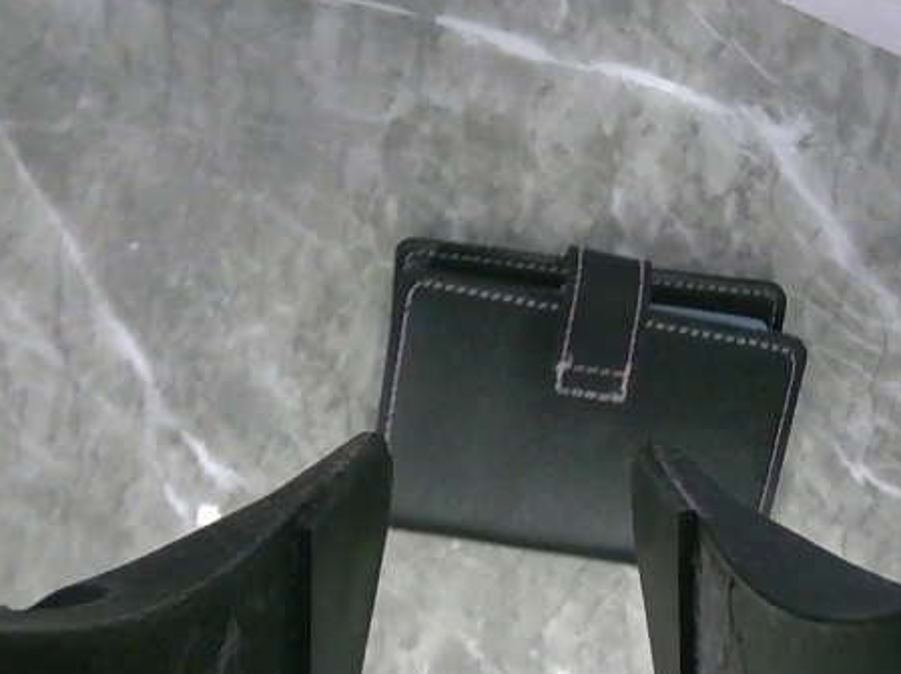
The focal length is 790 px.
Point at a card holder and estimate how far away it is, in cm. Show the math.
Position in the image: (536, 366)
Edge pixels: (387, 373), (788, 432)
Size in the image = √((788 - 387)² + (432 - 373)²) = 405 px
Real size ≈ 10.4 cm
Distance = focal length · real size / size in the image = 790 · 10.4 / 405 = 20.3 cm
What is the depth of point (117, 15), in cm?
21.3
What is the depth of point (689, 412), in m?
0.20
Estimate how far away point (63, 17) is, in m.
0.21
